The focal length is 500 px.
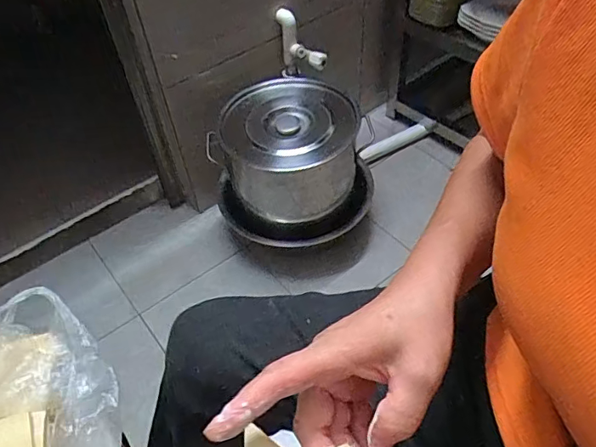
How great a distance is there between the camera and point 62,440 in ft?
1.274

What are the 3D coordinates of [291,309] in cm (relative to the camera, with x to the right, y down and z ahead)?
(-0.7, 9.1, 52.5)

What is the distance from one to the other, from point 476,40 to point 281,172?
0.657 meters

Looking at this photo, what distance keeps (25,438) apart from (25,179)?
120.2cm

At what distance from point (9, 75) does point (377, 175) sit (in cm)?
93.5

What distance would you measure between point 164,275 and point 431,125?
0.931 m

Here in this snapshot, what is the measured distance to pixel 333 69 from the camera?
4.722 feet

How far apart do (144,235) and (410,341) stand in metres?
1.222

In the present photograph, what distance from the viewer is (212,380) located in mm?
508

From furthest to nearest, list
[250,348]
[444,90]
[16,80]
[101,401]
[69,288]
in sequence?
[444,90] > [69,288] > [16,80] > [250,348] > [101,401]

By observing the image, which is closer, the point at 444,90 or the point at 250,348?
the point at 250,348

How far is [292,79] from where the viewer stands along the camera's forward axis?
1215 mm

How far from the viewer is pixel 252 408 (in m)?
0.246

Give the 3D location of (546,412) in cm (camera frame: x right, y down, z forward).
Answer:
(17.0, 13.0, 34.1)

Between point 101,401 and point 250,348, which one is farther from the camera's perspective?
point 250,348

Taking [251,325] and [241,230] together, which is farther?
[241,230]

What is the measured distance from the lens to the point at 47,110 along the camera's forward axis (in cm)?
119.2

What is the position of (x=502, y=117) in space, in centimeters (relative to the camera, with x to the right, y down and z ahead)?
(13.3, -6.9, 32.2)

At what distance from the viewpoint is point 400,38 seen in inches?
60.17

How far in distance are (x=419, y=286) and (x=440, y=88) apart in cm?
155.8

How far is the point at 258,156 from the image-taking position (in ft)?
3.425

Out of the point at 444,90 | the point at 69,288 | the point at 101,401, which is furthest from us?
the point at 444,90

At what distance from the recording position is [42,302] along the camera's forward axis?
0.493 m
